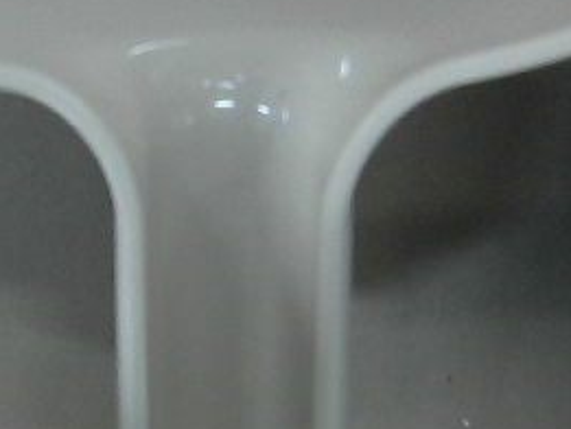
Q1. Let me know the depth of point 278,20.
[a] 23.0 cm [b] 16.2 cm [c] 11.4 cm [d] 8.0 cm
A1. [b]

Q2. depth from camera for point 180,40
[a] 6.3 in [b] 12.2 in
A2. [a]

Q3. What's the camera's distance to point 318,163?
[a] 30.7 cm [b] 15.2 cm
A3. [b]

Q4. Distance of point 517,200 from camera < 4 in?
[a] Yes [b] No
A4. [b]

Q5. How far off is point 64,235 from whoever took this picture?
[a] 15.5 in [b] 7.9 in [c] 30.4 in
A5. [b]

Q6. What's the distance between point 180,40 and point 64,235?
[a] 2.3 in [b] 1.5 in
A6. [a]

